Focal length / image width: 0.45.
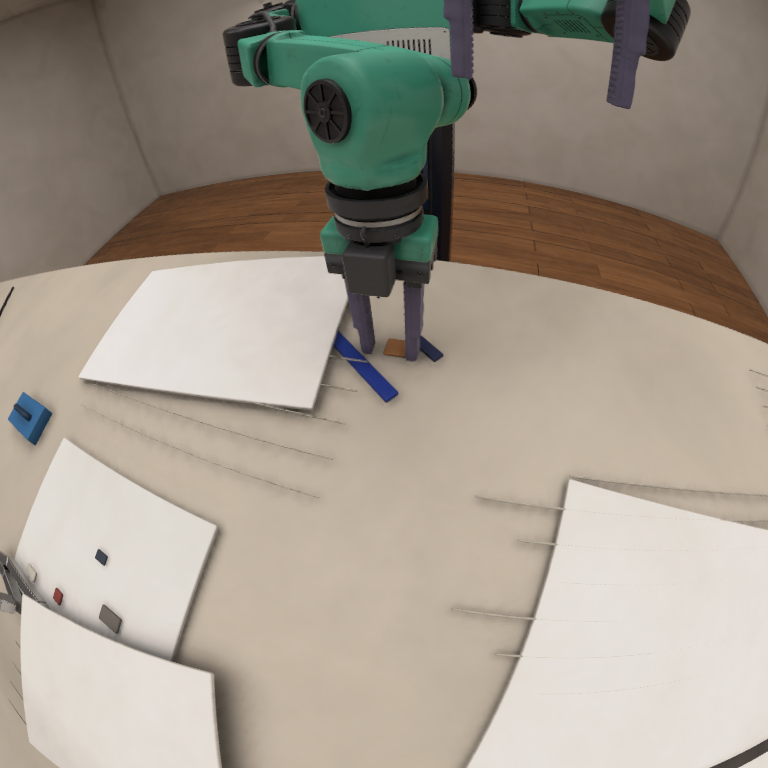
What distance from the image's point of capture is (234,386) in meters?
0.331

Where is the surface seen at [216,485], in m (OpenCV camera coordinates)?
(-0.155, 0.094, 0.282)

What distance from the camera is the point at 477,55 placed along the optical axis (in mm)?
1522

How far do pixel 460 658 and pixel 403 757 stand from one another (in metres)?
0.095

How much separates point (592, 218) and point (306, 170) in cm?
241.2

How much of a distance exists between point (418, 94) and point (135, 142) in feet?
14.429

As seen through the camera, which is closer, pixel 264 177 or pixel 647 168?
pixel 647 168

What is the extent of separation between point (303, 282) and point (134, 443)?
0.286m

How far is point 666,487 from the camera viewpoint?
0.230 meters

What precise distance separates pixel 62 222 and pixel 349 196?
12.460 ft

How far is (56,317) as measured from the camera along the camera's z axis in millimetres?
510

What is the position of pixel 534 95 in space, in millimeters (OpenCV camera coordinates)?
(1061, -2034, 1649)

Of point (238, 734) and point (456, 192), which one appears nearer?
point (238, 734)

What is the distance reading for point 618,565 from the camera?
202 millimetres

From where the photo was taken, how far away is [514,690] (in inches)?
6.36

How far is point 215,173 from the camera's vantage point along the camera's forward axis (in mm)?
2782

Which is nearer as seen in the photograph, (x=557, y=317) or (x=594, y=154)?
(x=557, y=317)

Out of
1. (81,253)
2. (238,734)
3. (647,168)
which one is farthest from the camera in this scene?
(81,253)

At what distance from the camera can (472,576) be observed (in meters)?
0.224

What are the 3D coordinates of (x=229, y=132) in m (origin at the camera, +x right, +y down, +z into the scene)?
(-1.442, -2.348, 2.375)

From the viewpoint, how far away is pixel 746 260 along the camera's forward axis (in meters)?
1.481

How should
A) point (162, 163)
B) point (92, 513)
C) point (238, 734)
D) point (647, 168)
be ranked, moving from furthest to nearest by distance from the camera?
point (162, 163), point (647, 168), point (92, 513), point (238, 734)

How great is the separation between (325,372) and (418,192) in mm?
206
